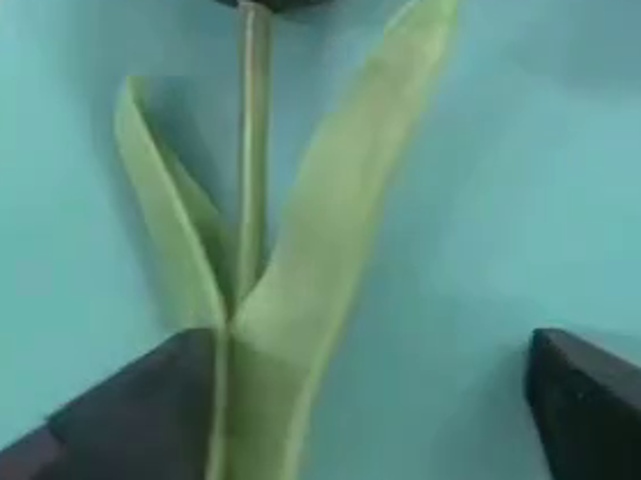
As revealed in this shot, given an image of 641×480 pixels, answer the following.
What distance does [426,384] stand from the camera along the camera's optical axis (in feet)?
0.345

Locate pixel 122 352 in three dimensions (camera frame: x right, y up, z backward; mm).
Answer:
(-28, -16, -106)

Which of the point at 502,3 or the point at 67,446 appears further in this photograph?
the point at 502,3

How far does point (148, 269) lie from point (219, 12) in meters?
0.039

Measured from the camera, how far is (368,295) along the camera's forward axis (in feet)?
0.350

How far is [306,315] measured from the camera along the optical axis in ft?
0.337

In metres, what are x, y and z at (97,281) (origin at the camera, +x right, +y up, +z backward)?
(-0.032, -0.006, -0.106)

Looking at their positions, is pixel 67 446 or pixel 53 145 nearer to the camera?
pixel 67 446

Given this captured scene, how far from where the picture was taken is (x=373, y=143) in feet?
0.340

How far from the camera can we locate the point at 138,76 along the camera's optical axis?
10.7 cm

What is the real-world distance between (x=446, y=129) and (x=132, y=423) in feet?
0.194

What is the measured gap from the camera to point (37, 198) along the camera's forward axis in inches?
4.21

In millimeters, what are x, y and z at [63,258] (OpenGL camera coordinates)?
(-37, -3, -106)

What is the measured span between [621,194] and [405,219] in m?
0.030

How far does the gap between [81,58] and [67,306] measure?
36 millimetres

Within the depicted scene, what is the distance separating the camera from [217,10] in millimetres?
108

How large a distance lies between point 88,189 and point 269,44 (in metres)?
0.033

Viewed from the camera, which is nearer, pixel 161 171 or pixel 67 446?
pixel 67 446

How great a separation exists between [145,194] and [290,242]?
0.021m

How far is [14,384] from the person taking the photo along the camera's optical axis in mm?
106

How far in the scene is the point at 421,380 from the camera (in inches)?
4.15
